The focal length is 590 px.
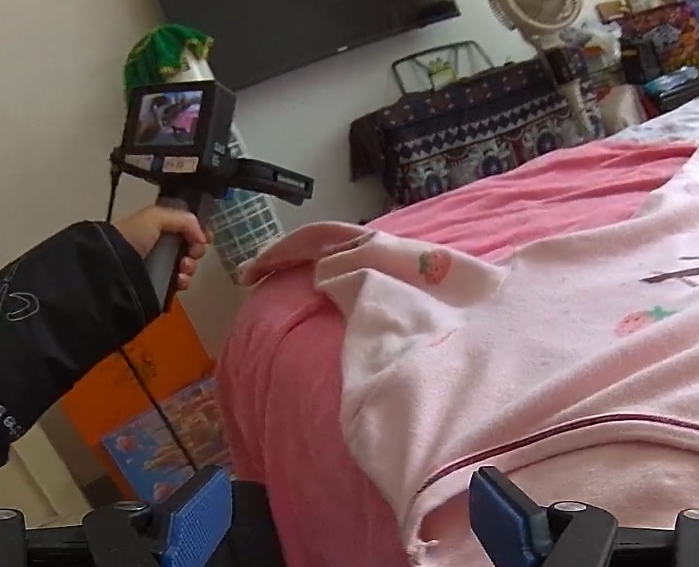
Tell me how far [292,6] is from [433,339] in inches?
59.73

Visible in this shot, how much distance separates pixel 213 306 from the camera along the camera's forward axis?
1.657 metres

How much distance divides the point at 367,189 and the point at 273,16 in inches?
23.65

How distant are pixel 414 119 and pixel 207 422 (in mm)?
970

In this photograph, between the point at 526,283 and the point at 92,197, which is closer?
the point at 526,283

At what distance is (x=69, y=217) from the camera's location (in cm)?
147.6

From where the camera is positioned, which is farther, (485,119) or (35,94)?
(485,119)

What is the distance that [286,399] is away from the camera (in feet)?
1.317

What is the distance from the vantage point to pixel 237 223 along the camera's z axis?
1.398 metres

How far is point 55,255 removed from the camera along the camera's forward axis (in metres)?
0.389

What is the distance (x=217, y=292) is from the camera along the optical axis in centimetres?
165.3

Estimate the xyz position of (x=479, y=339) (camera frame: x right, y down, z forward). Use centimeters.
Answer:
(6.7, 2.9, 30.0)

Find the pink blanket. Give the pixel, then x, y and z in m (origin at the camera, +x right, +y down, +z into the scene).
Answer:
(513,188), at (0.178, -0.106, 0.625)

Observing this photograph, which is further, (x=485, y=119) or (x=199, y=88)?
(x=485, y=119)

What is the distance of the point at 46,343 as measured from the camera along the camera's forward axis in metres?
0.373

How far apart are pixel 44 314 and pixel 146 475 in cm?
114.0

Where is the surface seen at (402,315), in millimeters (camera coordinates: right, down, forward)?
(32, 19, 361)

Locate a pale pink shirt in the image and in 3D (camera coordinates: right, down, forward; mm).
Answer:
(697, 347), at (135, 22, 201)

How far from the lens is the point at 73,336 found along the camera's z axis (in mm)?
386
